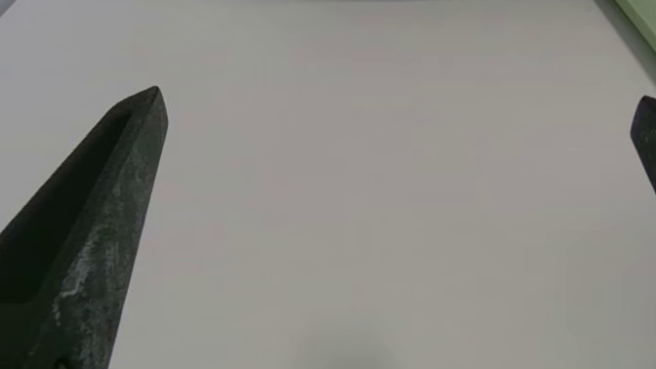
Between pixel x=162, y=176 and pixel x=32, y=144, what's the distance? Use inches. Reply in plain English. The segment joining pixel x=162, y=176 and pixel x=32, y=144 has a length of 3.1 inches.
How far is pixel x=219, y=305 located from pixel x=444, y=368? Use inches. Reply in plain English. Pixel x=219, y=305 and pixel x=444, y=368 sit about 3.4 inches from each other.
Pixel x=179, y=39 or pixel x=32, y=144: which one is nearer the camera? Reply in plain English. Between pixel x=179, y=39 and pixel x=32, y=144, the one closer to the camera is pixel x=32, y=144.
